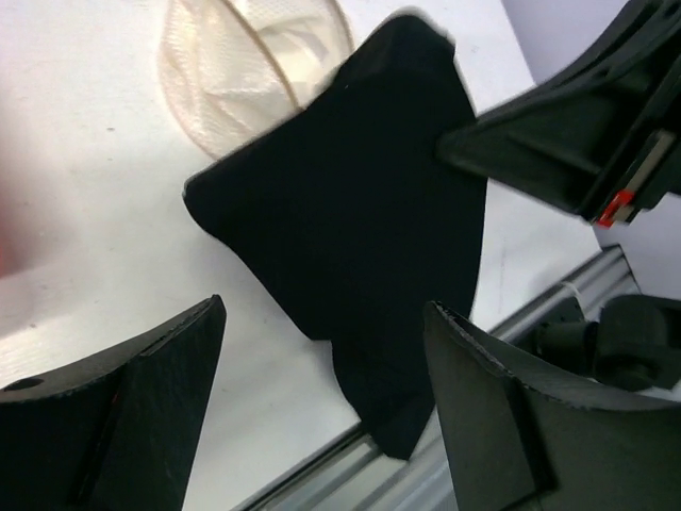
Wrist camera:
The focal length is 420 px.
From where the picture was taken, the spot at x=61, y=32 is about 12 inches away.
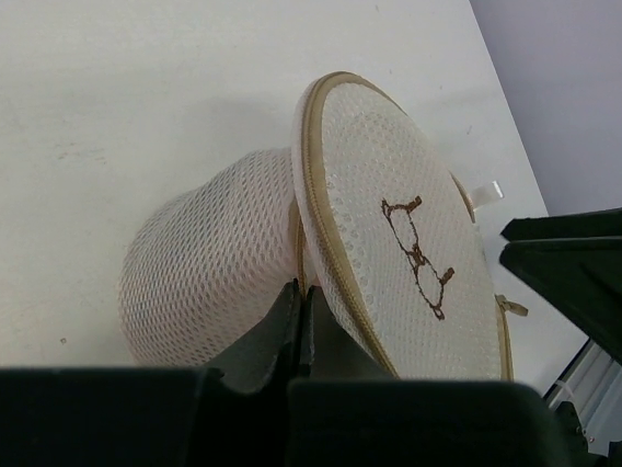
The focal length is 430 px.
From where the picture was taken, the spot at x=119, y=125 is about 11 inches away.
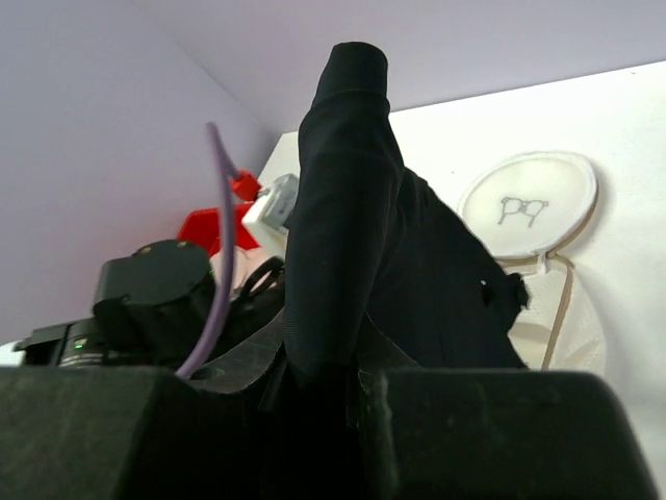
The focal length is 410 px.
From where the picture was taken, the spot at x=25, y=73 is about 26 inches away.
